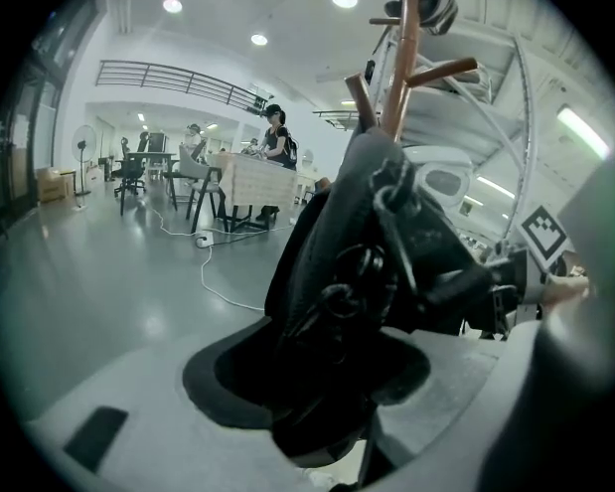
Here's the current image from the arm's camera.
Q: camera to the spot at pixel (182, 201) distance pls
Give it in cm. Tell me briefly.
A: I'd estimate 194.1 centimetres.
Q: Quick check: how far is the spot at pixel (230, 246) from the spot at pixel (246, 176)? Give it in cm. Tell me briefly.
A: Best guess: 63.5 centimetres.
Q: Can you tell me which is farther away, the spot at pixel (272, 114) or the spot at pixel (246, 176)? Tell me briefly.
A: The spot at pixel (272, 114) is farther.
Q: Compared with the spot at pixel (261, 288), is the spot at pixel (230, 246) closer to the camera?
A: No
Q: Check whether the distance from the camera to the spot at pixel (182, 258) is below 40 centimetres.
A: No
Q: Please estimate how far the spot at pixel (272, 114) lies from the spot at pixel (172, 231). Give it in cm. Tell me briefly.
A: I'd say 173.5 centimetres.
